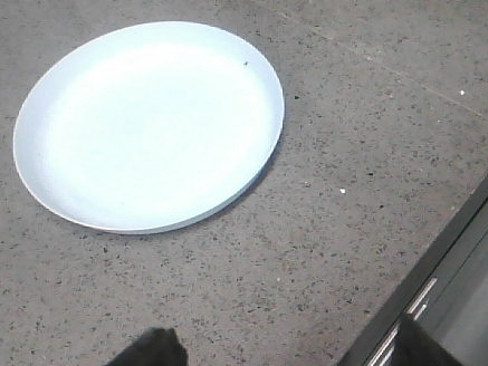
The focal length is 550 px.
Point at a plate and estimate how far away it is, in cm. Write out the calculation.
Pixel: (150, 127)
Endpoints: (15, 127), (280, 127)
Apparent size = 280 − 15 = 265 px
True size ≈ 18.2 cm
Distance from the camera = focal length × true size ÷ apparent size = 550 × 18.2 ÷ 265 = 37.8 cm
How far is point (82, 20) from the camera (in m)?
0.459
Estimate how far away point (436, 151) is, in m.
0.366
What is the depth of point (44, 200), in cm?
34.6
